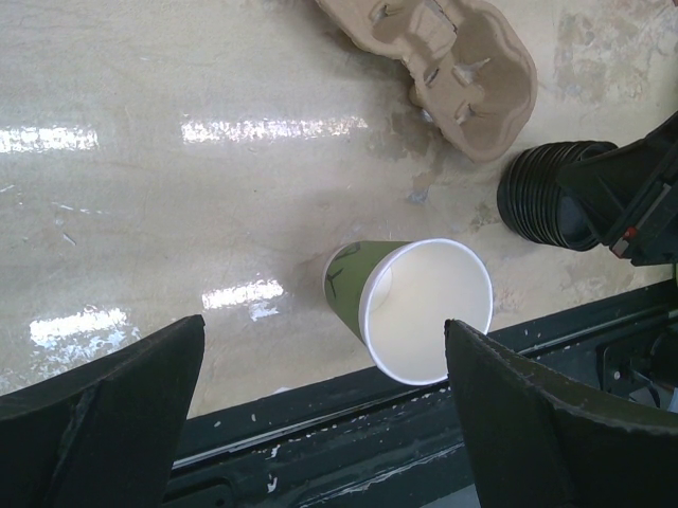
The spot at pixel (296, 383) lies at roughly 33.3 cm from the camera.
Measured point to point, the spot at pixel (329, 161) and the spot at pixel (130, 85) are 14.2 cm apart.
Comparing the spot at pixel (610, 373) and the spot at pixel (339, 147), the more distant object is the spot at pixel (610, 373).
Looking through the camera, the spot at pixel (329, 161) is about 31.8 cm away.
